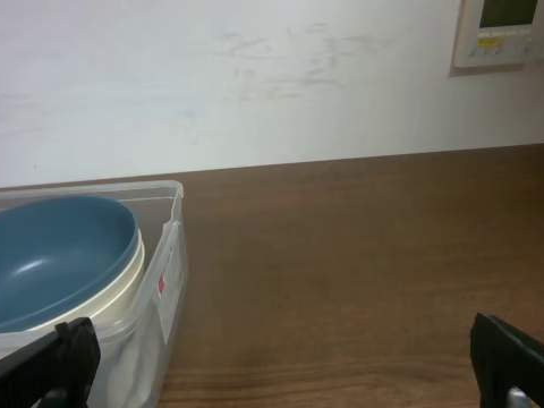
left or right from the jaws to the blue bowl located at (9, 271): left
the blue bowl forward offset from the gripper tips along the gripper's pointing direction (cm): 20.4
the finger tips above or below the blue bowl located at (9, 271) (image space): below
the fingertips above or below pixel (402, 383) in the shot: above
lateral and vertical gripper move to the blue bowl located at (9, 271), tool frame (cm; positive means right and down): (-24.5, 12.5)
